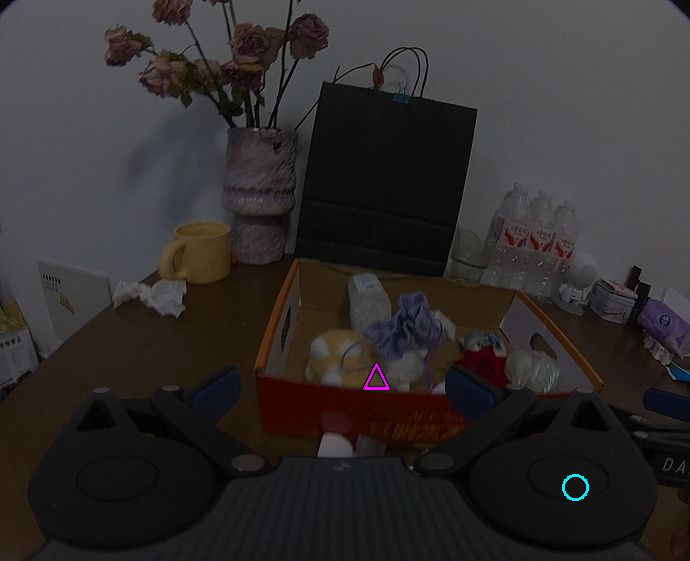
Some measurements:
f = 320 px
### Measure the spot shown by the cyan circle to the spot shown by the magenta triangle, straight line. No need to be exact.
Approximately 0.22 metres

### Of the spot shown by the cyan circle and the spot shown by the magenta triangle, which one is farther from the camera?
The spot shown by the magenta triangle

